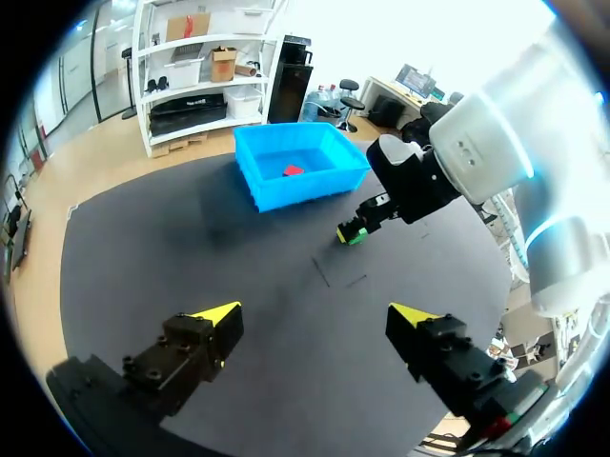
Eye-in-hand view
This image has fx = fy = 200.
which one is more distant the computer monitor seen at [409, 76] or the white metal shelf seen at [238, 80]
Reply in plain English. The computer monitor sits farther back.
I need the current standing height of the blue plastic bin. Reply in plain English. I'd say 7.3 cm.
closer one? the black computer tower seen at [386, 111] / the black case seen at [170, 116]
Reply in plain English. Looks like the black case.
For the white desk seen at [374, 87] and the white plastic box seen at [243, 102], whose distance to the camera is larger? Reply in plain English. The farther one is the white desk.
